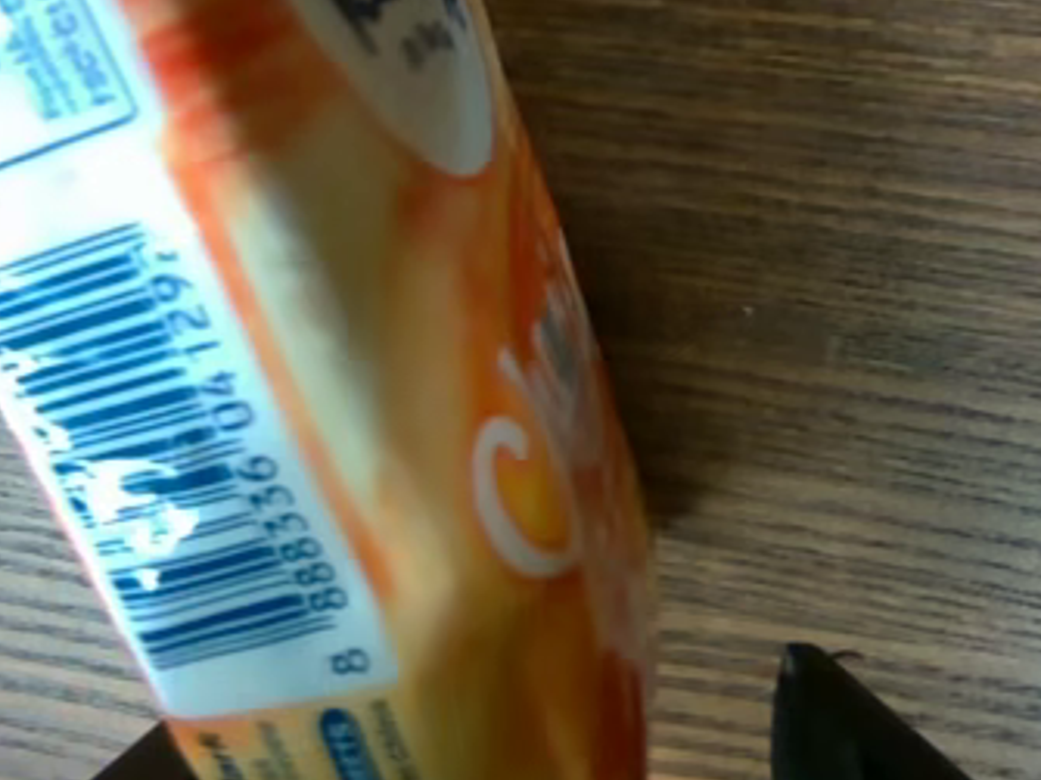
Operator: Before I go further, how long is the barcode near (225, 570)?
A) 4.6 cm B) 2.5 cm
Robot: B)
